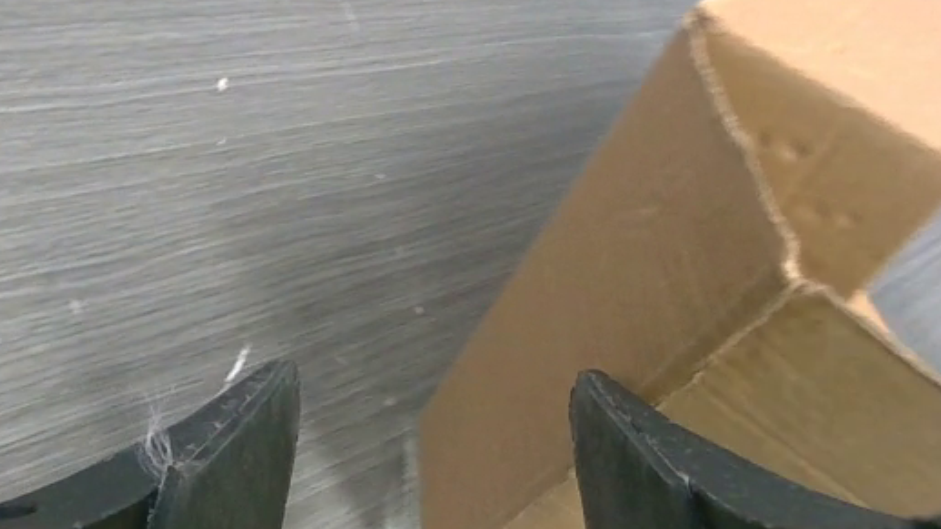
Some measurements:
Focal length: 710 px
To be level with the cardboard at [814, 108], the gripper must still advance 31 millimeters.
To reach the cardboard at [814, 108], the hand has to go right.
